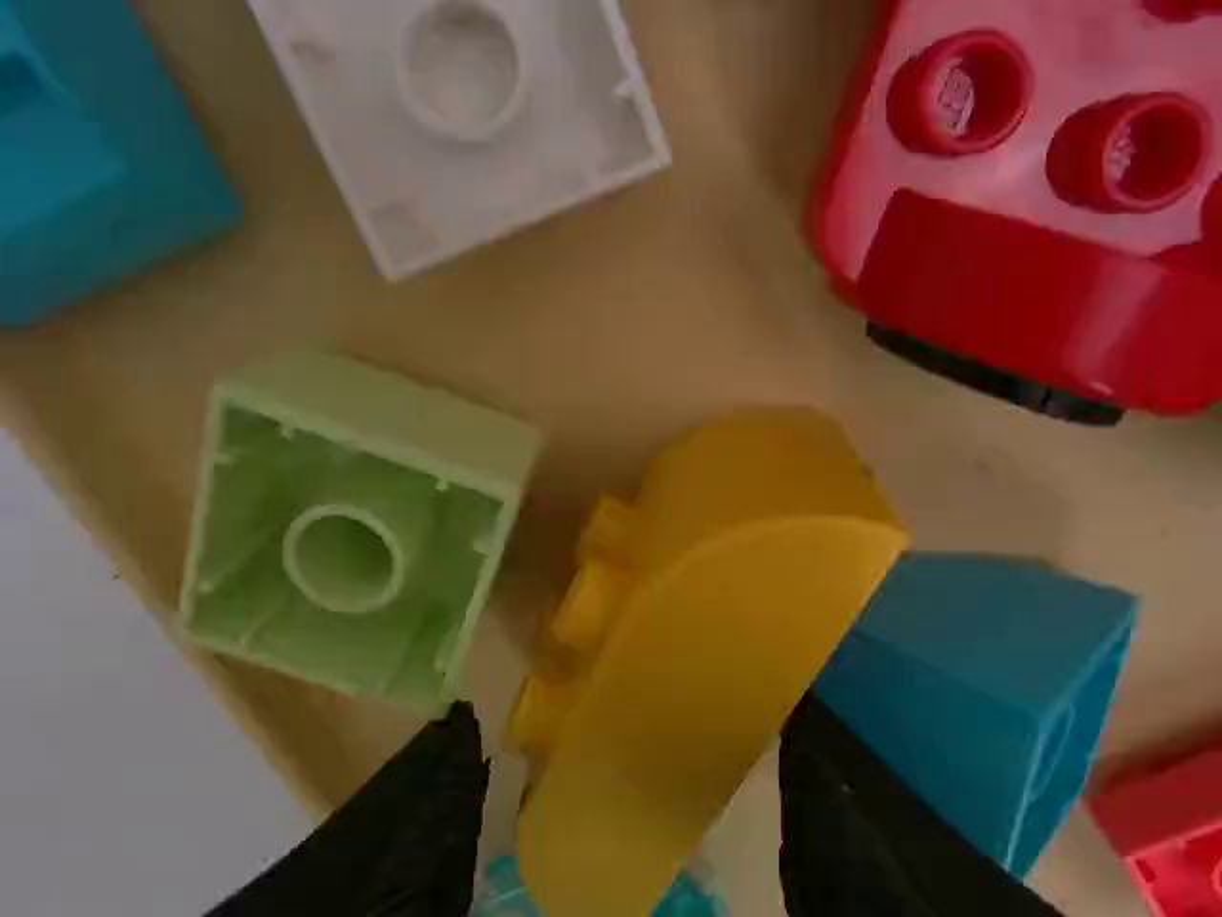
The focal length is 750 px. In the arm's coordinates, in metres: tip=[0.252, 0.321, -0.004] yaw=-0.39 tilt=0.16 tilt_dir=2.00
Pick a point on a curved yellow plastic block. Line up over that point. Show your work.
Curved yellow plastic block: pixel (707, 709)
Going straight down, the gripper lands at: (631, 736)
Error right in the picture ≈ 0.010 m
Error up in the picture ≈ 0.015 m
Picture right, in the arm's axes = (cos(yaw), sin(yaw)) = (cos(-0.39), sin(-0.39)) = (0.925, -0.380)
Picture up, in the arm's axes = (-sin(yaw), cos(yaw)) = (0.380, 0.925)
Move = error right * picture right + error up * picture up = 0.010 * (0.925, -0.380) + 0.015 * (0.380, 0.925) = (0.015, 0.010) m
Target = tip + move = (0.252, 0.321) + (0.015, 0.010) = (0.267, 0.331) m
Distance to move = sqrt(0.015^2 + 0.010^2) = 0.018 m
Lined up before the move (within 0.02 m)? 0.018 < 0.02, so yes
